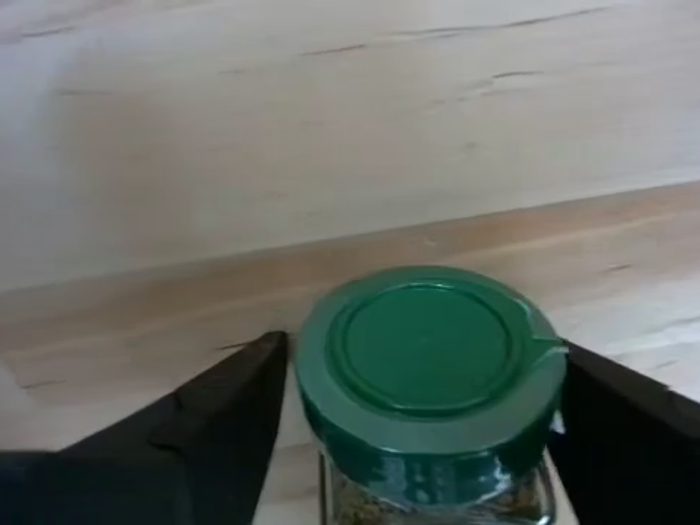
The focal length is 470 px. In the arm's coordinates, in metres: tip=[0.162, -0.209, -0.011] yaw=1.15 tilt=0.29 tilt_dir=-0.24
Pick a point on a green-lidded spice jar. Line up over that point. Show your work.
Green-lidded spice jar: pixel (432, 352)
Going straight down, the gripper lands at: (405, 342)
Offset right in the image: about 0.001 m
Offset up in the image: about 0.023 m, after correcting for the viewing angle (in raw pixels, the point is below the landing spot)
Image right, in the arm's axes = (cos(yaw), sin(yaw)) = (cos(1.15), sin(1.15)) = (0.408, 0.913)
Image up, in the arm's axes = (-sin(yaw), cos(yaw)) = (-0.913, 0.408)
Move = offset right * image right + offset up * image up = 0.001 * (0.408, 0.913) + 0.023 * (-0.913, 0.408) = (-0.021, 0.010) m
Target = tip + move = (0.162, -0.209) + (-0.021, 0.010) = (0.141, -0.199) m
Distance to move = sqrt((-0.021)^2 + 0.010^2) = 0.023 m
Lined up already (within 0.02 m)? 0.023 >= 0.02, so no
